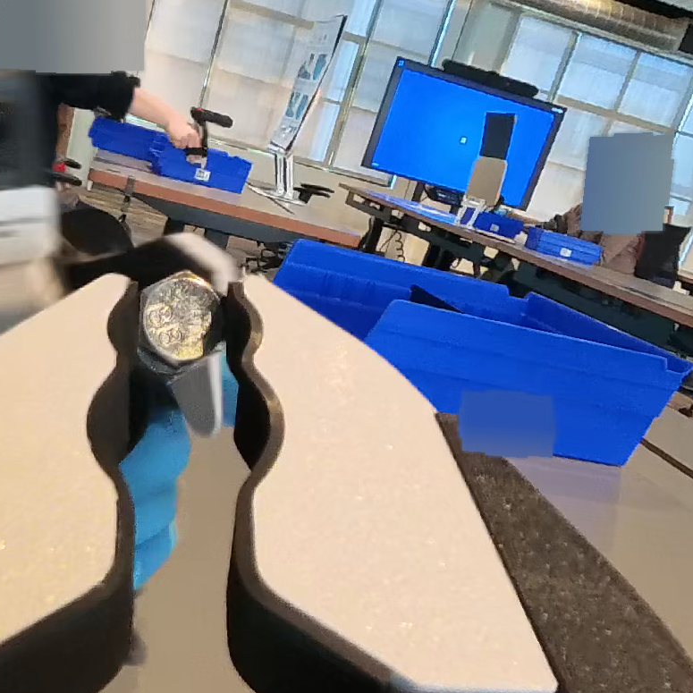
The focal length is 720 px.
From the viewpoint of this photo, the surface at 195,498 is 0.379 m away.
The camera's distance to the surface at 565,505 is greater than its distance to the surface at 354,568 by 0.485 m.
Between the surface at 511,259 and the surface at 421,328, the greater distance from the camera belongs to the surface at 511,259.
